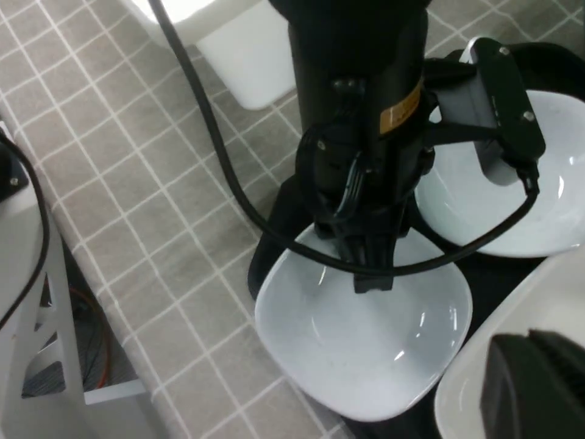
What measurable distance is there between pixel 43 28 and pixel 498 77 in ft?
1.557

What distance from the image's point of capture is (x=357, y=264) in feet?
0.960

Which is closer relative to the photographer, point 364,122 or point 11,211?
point 364,122

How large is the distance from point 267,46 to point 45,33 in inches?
11.17

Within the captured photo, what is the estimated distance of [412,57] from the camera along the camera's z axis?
0.739ft

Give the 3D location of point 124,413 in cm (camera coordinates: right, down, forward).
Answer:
(-22.1, 25.5, 74.0)

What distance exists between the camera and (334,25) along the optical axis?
0.201m

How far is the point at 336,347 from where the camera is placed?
36.8 centimetres

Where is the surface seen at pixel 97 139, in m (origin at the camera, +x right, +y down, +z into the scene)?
(-0.172, -0.071, 0.504)

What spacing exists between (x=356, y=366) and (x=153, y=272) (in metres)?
0.178

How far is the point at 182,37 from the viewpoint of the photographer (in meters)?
0.339

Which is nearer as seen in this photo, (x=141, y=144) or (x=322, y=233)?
(x=322, y=233)

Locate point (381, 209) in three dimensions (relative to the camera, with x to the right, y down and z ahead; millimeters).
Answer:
(46, -5, 285)

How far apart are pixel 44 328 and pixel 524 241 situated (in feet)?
1.464

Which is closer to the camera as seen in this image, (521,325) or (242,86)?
(521,325)

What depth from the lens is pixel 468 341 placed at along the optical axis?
34.7 cm

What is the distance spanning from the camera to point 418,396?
1.071 feet

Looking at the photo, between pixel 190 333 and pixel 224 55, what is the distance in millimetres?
204

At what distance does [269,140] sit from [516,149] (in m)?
0.235

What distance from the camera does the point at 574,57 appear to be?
408mm

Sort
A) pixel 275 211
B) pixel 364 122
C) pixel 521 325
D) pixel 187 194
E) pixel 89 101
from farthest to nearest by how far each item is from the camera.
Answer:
pixel 89 101, pixel 187 194, pixel 275 211, pixel 521 325, pixel 364 122

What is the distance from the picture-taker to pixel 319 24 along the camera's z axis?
0.202 meters

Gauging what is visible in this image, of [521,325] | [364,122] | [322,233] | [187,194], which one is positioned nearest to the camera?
[364,122]
